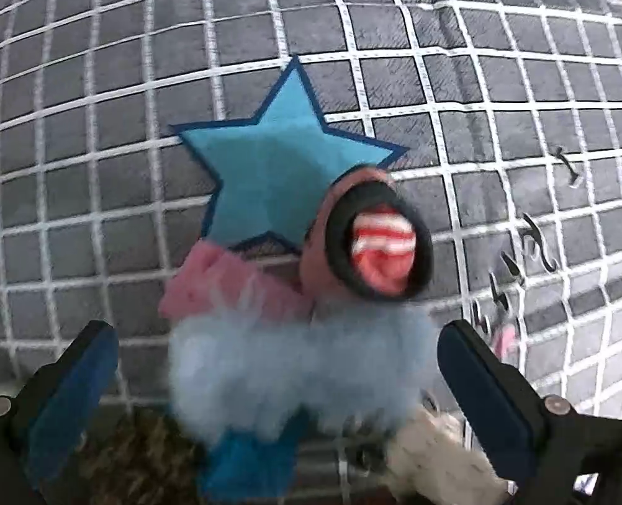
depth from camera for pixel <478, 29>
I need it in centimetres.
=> 21.6 cm
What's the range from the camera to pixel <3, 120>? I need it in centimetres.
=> 19.7 cm
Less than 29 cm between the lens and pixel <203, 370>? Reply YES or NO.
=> YES
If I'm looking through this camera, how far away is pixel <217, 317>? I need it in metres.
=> 0.158 m
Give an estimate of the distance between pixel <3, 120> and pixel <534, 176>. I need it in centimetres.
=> 37.6 cm
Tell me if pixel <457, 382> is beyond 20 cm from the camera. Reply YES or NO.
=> NO
